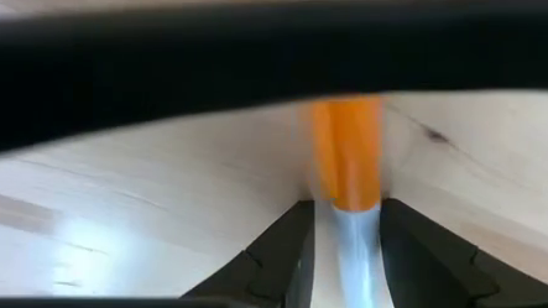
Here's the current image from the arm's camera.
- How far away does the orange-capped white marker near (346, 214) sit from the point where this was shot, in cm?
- 9.6 cm
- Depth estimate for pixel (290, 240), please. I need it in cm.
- 7.9 cm
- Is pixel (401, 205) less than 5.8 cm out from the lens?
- No
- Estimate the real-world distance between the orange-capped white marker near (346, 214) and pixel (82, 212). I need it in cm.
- 6.0 cm
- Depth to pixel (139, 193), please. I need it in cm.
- 9.2 cm
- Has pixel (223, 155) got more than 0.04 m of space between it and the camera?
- Yes
